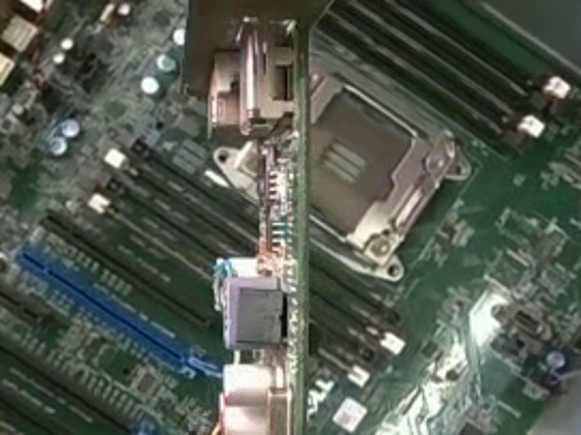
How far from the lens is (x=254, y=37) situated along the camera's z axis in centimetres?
12.8

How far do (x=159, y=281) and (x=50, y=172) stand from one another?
0.071 metres

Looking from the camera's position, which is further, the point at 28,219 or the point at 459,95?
the point at 459,95

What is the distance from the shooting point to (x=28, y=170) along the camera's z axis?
14.94 inches

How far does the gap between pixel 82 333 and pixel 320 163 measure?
0.134 metres

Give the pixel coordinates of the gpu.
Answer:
(279, 301)

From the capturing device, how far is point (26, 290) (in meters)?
0.377

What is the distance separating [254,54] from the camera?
0.128 m

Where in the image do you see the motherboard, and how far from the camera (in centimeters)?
(509,275), 40.6 centimeters

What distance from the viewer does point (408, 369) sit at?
15.68 inches

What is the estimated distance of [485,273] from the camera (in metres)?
0.405

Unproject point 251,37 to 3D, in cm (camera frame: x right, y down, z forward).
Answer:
(-0.6, -2.7, 12.8)

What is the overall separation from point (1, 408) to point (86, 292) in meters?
0.066

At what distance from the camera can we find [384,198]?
0.397 m

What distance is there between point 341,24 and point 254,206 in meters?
0.092

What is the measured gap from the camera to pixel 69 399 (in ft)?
1.227

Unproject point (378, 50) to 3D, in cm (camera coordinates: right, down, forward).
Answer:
(3.9, -7.6, 40.1)
